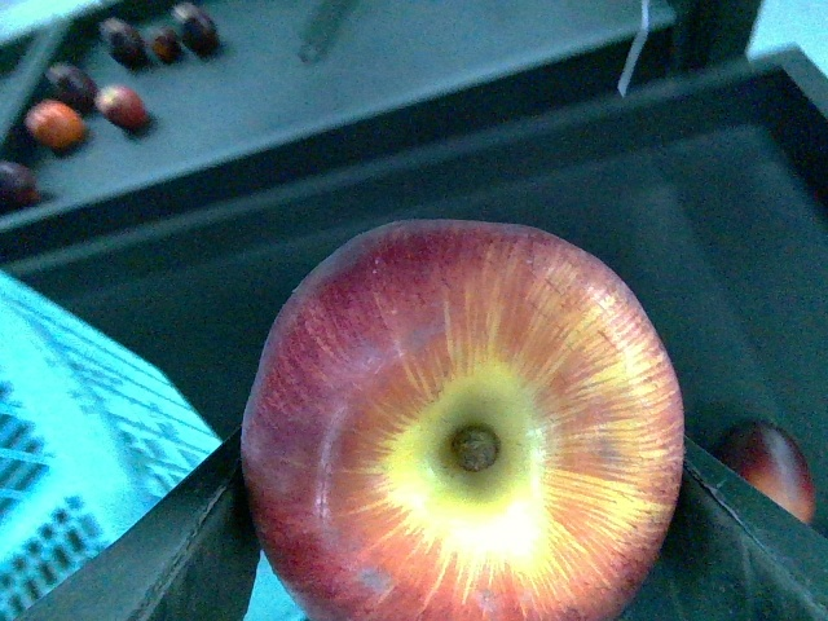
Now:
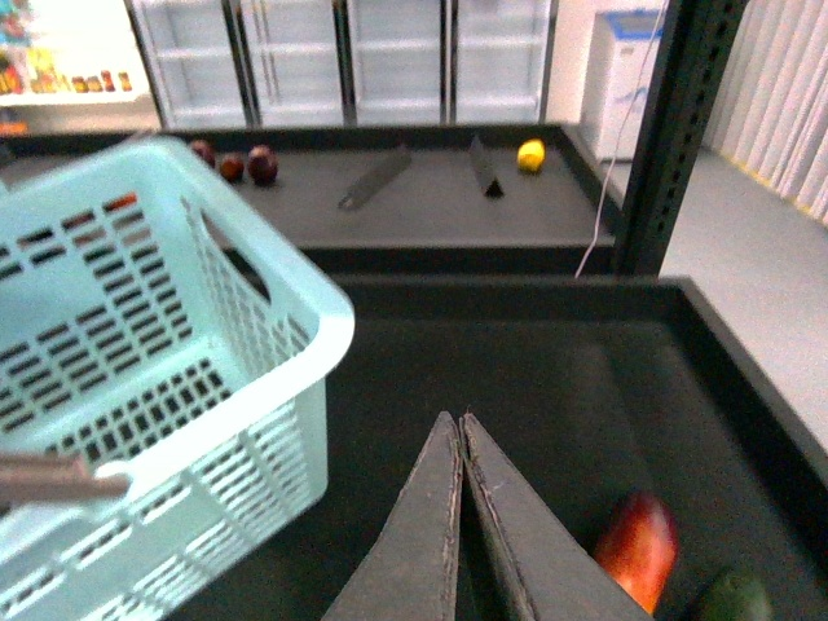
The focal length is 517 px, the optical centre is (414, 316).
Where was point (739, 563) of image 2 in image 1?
out of view
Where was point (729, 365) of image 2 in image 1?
out of view
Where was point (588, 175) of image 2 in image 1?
out of view
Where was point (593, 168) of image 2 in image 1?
out of view
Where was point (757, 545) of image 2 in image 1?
out of view
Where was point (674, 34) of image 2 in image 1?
out of view
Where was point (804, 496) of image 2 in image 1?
out of view
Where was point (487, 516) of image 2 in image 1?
on the gripper
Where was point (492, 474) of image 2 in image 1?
on the gripper
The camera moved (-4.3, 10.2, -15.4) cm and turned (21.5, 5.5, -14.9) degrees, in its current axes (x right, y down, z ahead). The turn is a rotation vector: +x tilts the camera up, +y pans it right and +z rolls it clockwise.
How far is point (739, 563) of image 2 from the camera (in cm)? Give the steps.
Match in image 1: out of view, so can't triangulate
Estimated depth ≈ 48.3 cm
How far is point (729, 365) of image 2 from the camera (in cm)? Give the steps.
Match in image 1: out of view, so can't triangulate
Estimated depth ≈ 63.7 cm
